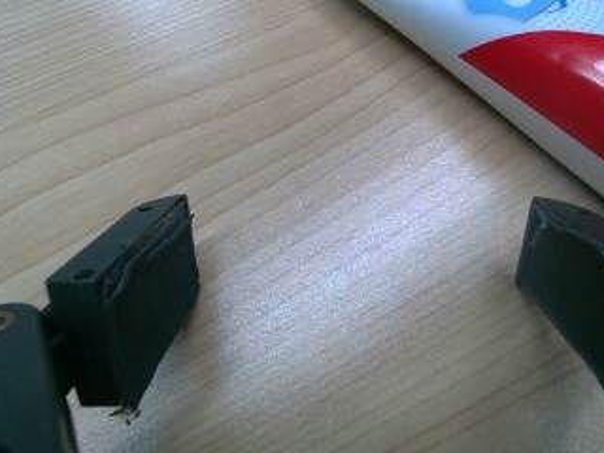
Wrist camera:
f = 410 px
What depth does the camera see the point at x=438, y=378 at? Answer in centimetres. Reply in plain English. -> The depth is 9.4cm.
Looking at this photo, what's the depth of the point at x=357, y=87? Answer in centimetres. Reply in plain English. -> About 13.0cm from the camera.
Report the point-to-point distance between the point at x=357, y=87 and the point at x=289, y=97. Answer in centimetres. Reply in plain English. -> Approximately 2.2cm.
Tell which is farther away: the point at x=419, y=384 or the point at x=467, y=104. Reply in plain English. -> The point at x=467, y=104, I'd say.
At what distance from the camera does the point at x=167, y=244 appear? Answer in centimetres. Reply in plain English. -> I'd estimate 8.0cm.
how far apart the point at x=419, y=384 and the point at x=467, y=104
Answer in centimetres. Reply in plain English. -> I'd say 8.6cm.
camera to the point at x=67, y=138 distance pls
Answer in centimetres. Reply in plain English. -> It's about 12.6cm away.
